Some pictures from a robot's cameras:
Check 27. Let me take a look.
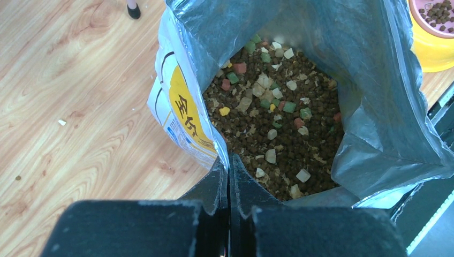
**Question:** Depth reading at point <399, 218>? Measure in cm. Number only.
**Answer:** 40.1

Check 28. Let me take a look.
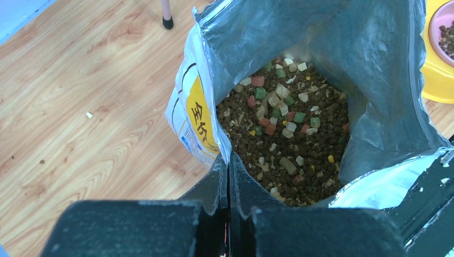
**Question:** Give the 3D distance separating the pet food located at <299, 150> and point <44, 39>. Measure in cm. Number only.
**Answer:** 52.3

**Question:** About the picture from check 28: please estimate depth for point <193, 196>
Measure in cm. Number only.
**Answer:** 8.1

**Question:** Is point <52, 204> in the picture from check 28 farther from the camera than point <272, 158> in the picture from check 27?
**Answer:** yes

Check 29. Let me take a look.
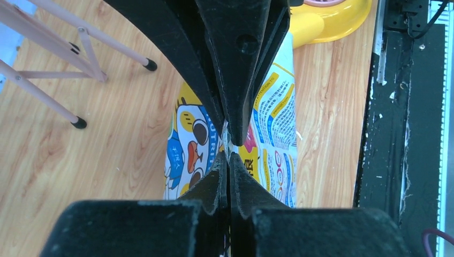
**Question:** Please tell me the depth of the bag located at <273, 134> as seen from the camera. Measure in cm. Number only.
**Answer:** 24.7

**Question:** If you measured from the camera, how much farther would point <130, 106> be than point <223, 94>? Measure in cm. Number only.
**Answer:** 33.2

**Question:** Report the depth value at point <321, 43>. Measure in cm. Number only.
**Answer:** 43.4

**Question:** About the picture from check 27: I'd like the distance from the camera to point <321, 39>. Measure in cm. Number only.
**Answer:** 25.1

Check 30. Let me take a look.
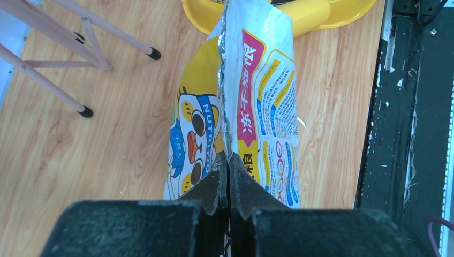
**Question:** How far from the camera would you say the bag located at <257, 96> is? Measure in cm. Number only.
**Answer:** 20.9

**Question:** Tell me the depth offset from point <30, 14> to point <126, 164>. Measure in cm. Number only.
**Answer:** 13.9

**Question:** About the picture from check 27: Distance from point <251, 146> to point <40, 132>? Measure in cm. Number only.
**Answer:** 36.6

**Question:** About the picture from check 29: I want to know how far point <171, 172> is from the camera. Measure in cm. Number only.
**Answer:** 27.5

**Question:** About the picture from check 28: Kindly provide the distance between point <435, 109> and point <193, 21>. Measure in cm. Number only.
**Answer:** 47.9

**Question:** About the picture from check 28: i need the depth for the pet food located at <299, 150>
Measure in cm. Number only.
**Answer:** 32.6

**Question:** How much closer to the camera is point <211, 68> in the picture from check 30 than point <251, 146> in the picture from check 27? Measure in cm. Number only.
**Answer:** 12.3

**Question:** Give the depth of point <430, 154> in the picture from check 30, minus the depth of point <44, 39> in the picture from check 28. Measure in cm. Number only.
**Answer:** -8.2

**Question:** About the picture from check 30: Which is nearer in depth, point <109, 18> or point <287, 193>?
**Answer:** point <287, 193>

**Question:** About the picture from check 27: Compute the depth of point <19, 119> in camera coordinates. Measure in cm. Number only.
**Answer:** 39.4

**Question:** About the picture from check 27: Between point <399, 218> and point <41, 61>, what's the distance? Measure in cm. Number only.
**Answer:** 68.3

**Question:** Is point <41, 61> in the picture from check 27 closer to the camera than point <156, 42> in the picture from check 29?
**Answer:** no

